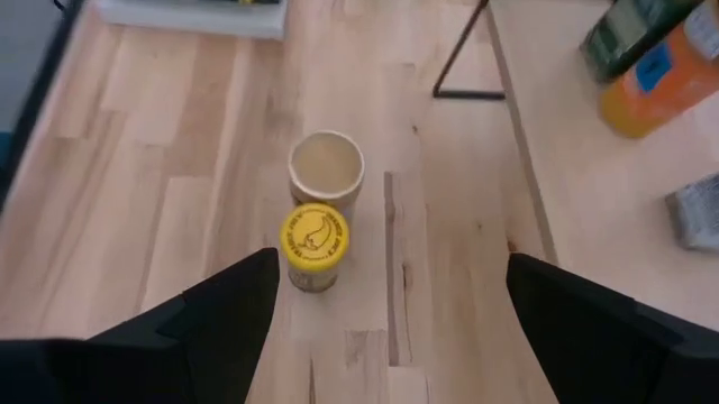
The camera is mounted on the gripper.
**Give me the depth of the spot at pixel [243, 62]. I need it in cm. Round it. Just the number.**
43

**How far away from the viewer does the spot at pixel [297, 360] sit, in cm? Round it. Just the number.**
32

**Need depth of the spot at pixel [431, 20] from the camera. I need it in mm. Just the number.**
495

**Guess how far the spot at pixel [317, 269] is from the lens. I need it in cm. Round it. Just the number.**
25

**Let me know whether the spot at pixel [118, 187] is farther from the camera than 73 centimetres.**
Nope

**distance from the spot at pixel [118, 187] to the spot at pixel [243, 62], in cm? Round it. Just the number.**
20

